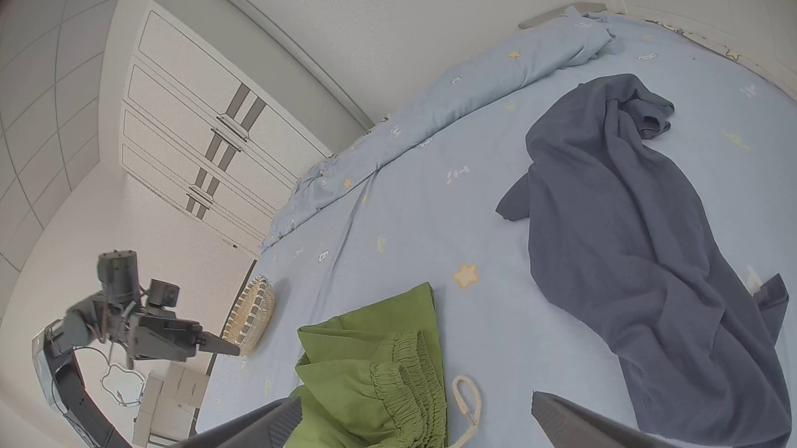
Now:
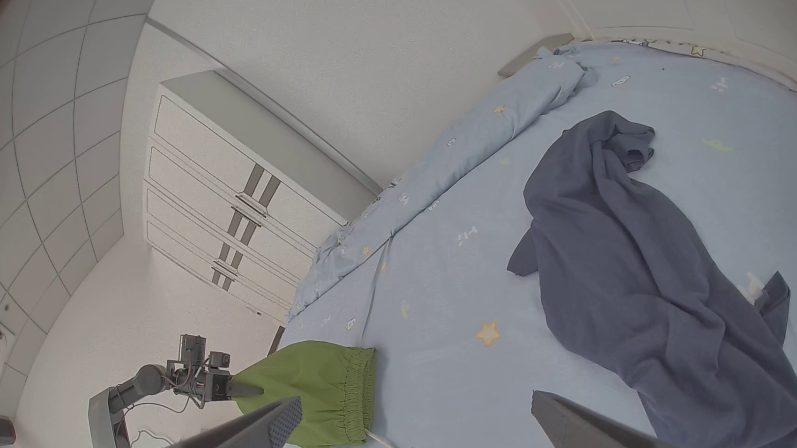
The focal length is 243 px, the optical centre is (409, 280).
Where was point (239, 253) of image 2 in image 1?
[216, 180]
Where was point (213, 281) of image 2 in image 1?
[187, 209]
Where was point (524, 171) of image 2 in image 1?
[529, 119]
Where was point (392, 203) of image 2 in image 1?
[382, 136]
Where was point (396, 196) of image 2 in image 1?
[388, 129]
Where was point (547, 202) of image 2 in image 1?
[550, 147]
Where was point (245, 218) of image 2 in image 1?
[224, 142]
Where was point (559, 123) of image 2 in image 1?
[575, 79]
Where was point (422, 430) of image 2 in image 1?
hidden
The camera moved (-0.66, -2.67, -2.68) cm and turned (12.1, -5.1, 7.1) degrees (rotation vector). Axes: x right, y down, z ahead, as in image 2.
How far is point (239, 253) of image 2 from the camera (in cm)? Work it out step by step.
Same point in image 1: (216, 180)
Lens distortion: too large to triangulate
Depth by eye ≈ 167.1 cm
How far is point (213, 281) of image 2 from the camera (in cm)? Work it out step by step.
Same point in image 1: (187, 209)
Lens distortion: too large to triangulate
Depth by eye ≈ 194.6 cm
